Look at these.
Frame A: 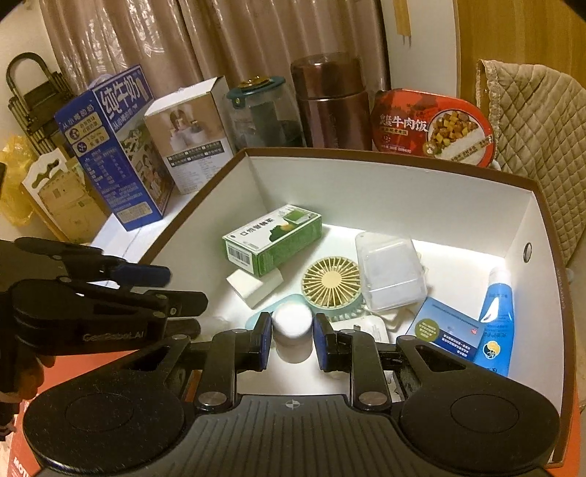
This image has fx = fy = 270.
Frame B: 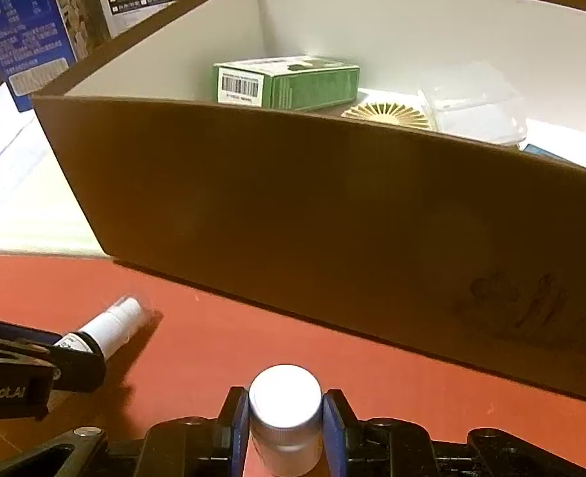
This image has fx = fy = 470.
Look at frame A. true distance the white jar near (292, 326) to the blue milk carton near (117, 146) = 40.6 cm.
